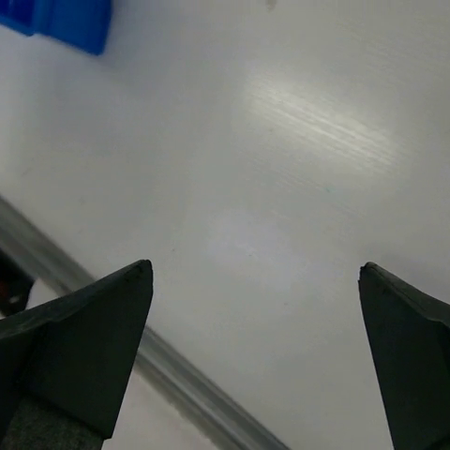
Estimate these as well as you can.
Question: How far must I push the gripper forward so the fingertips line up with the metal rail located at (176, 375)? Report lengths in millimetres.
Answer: 62 millimetres more.

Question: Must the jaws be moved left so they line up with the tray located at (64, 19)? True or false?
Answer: true

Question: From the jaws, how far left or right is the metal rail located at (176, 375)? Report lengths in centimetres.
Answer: I'd say 10.6 centimetres to the left.

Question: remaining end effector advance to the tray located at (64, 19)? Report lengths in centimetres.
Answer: 32.6 centimetres from the fingertips.

